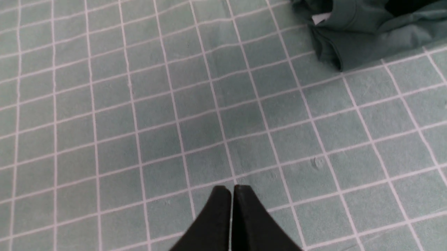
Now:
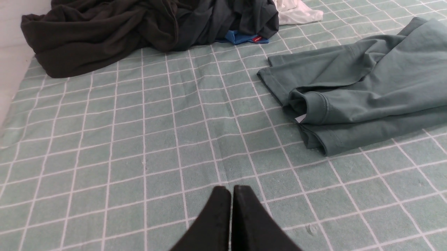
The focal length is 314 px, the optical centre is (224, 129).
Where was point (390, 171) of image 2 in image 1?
[413, 90]
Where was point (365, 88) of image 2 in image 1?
out of view
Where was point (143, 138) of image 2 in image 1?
[124, 52]
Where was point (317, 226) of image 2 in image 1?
[323, 158]
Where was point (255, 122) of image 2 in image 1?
[257, 26]
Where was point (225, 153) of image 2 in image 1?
[221, 70]
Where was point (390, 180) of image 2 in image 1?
[412, 101]
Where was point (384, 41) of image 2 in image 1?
out of view
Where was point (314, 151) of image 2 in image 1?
[327, 64]
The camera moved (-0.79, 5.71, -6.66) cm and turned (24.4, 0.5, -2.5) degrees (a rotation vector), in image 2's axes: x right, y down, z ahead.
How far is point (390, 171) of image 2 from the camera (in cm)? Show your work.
Same point in image 1: (413, 90)
Lens distortion: small
With the camera's turn undone = (413, 90) rotated by (-24.4, -0.5, 2.5) degrees = (416, 236)
Shift in y = 236 - 171 = 65 px
Pixels from centre = 236 - 129 = 107 px
Depth = (focal length · move down - pixels from centre · move ahead) / shift = (314 · 5.71 - 107 · (-6.66)) / 65 = (1792.94 - (-712.62)) / 65 = 2505.56 / 65 = 38.5 cm
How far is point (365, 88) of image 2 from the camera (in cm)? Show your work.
Same point in image 1: out of view, so can't triangulate
Depth by eye ≈ 47.7 cm
